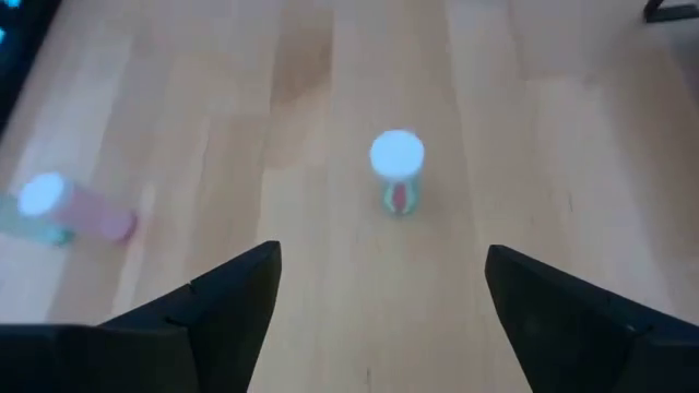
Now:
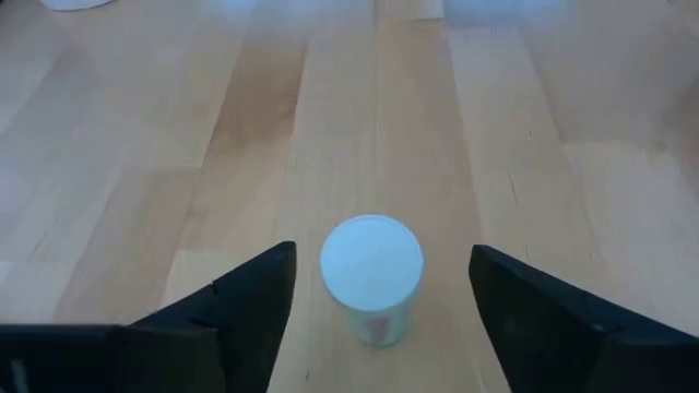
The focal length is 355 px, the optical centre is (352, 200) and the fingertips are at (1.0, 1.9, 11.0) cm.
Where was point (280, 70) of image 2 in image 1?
[315, 32]
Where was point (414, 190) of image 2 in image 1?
[419, 118]
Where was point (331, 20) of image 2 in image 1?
out of view
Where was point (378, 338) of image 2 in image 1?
[399, 206]
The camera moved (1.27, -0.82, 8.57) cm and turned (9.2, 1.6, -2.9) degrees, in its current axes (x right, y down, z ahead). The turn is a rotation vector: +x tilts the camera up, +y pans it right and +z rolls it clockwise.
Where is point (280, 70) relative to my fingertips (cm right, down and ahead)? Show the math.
Match in image 1: (315, 32)
Lens distortion: small
With the camera's turn undone = (315, 32) rotated by (-9.2, -1.6, 2.9) degrees = (314, 95)
Parallax in x = 314 - 280 = 34 px
Pixels from centre = 314 - 352 = -38 px
Depth = (focal length * move right - pixels from centre * move ahead) / parallax = (355 * 1.27 - (-38) * 8.57) / 34 = (450.85 - (-325.66)) / 34 = 776.51 / 34 = 22.8 cm
Right of the camera = (x - centre x) * depth / focal length = (280 - 352) * 22.8 / 355 = -4.6 cm
Down from the camera = (y - centre y) * depth / focal length = (70 - 200) * 22.8 / 355 = -8.3 cm
From the fingertips = (right, down, depth) - fingertips = (-4.6, -8.3, 22.8) - (1.0, 1.9, 11.0) = (-5.6, -10.2, 11.8) cm
Is that point where the fingertips would close? no
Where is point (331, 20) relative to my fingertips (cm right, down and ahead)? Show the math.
Match in image 1: out of view, so can't triangulate
Depth by eye: about 25.6 cm
Right of the camera = (x - centre x) * depth / focal length = (331 - 352) * 25.6 / 355 = -1.5 cm
Down from the camera = (y - centre y) * depth / focal length = (20 - 200) * 25.6 / 355 = -13.0 cm
From the fingertips = (right, down, depth) - fingertips = (-1.5, -13.0, 25.6) - (1.0, 1.9, 11.0) = (-2.5, -14.9, 14.6) cm
Is that point where the fingertips would close? no
